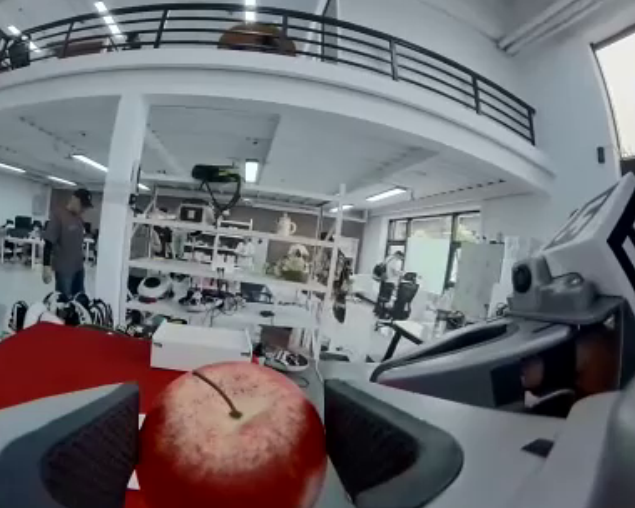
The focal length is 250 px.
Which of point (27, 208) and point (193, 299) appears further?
point (27, 208)

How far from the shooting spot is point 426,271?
20.568 ft

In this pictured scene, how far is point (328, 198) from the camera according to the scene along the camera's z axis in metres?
2.355

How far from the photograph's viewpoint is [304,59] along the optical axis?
6.805ft

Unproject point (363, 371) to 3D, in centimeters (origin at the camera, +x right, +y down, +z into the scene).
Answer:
(50.5, 117.0, 249.7)

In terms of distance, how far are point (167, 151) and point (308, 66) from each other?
3.240 metres

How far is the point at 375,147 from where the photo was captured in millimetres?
3572

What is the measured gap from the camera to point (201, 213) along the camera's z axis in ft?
7.286

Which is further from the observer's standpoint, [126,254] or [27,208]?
[27,208]

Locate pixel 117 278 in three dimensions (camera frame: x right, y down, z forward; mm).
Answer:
(-1768, 221, 1781)

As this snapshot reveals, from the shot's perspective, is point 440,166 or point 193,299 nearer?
point 193,299

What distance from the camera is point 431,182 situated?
4.968 m

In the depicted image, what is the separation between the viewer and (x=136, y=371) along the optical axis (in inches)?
17.39

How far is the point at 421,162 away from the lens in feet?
11.232

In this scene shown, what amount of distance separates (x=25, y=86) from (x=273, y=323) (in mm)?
3845

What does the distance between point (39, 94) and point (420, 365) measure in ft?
11.784

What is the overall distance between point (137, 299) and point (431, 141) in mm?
3454

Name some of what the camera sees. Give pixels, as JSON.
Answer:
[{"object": "apple", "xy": [233, 453]}]
